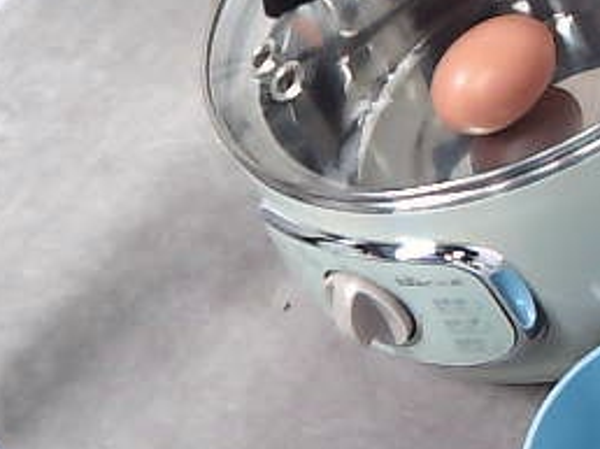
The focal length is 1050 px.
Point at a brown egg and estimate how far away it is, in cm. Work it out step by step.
Location: (494, 70)
Endpoints: (444, 123), (545, 23)
Size in the image = √((545 − 444)² + (123 − 23)²) = 142 px
True size ≈ 5.9 cm
Depth = focal length × true size ÷ size in the image = 1050 × 5.9 ÷ 142 = 43.6 cm
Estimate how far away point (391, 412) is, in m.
0.472
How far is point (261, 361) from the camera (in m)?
0.524
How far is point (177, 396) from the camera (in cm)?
53.7
